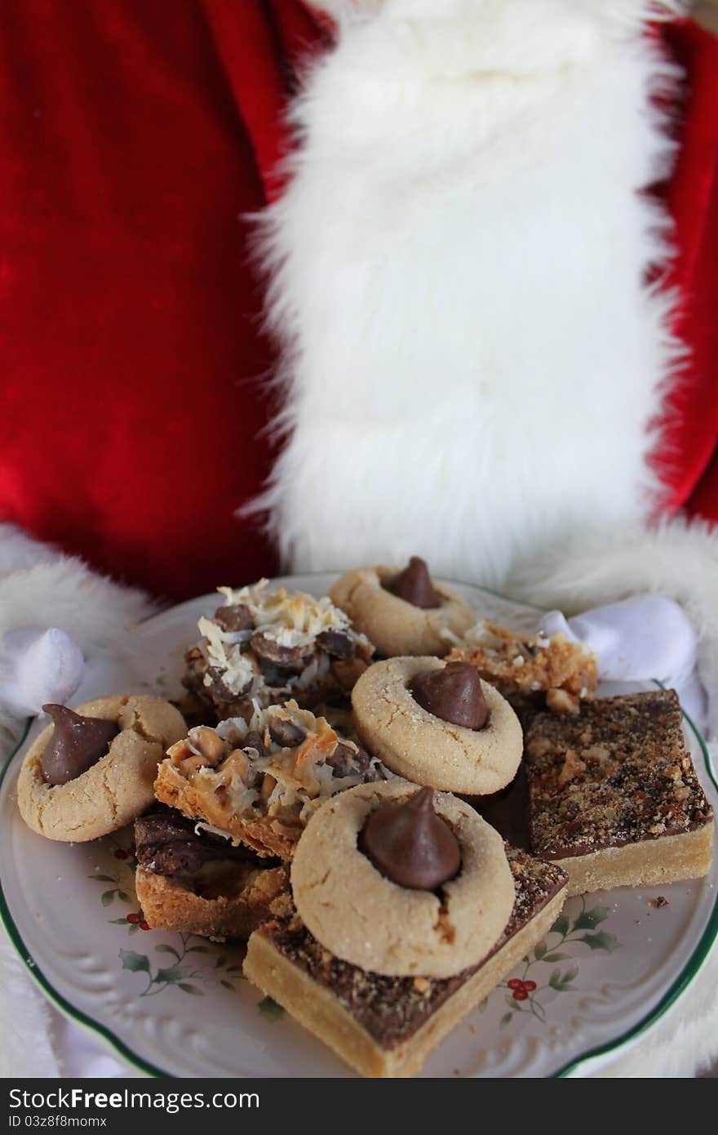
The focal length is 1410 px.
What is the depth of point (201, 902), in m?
0.354
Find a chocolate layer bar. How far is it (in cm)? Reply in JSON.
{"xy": [394, 1003], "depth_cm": 31.9}
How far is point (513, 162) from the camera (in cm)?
39.8
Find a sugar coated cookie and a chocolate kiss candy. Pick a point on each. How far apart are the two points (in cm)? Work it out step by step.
Sugar coated cookie: at (396, 907), depth ≈ 32.2 cm
Chocolate kiss candy: at (412, 843), depth ≈ 32.7 cm
Gap in the image plane ≈ 1.4 cm
Depth gap = 32.7 - 32.2 = 0.5 cm
Straight-line distance = √(gap in the image plane² + depth gap²) = √(1.4² + 0.5²) = 1.5 cm
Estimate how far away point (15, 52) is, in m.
0.430
